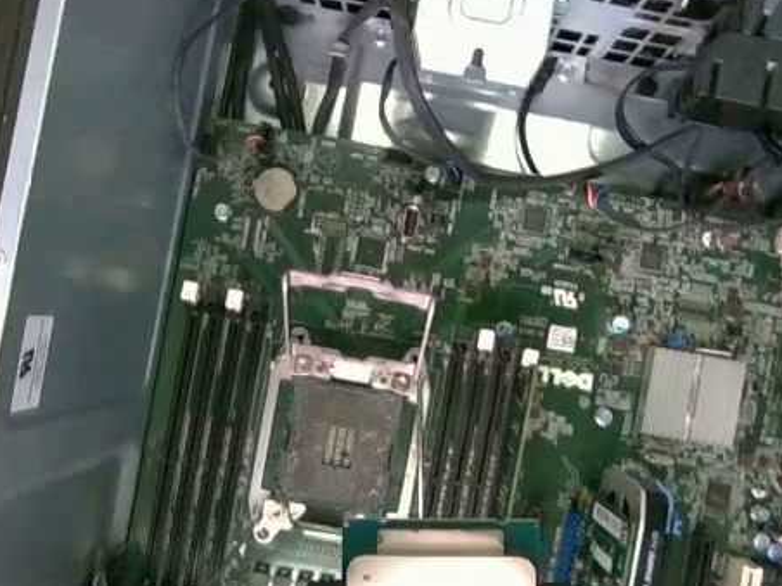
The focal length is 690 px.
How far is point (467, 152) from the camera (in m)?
0.34
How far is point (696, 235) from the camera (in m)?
0.33
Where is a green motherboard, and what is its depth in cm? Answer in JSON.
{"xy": [395, 341], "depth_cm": 32.5}
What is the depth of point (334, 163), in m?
0.33
